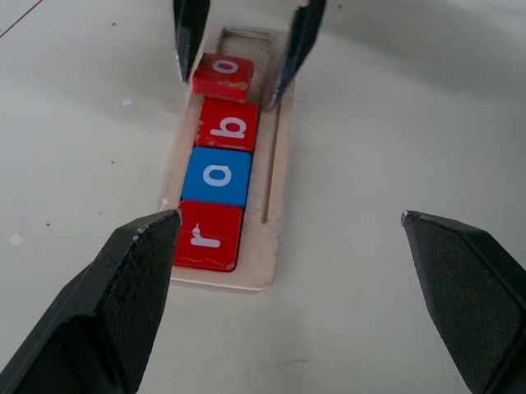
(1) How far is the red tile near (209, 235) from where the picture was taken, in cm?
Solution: Somewhere near 14.6 cm.
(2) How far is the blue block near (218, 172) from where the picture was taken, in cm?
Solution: Somewhere near 16.1 cm.
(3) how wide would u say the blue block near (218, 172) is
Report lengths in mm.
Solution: About 31 mm, judging by the image.
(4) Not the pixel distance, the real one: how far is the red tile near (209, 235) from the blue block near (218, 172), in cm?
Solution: roughly 3.3 cm
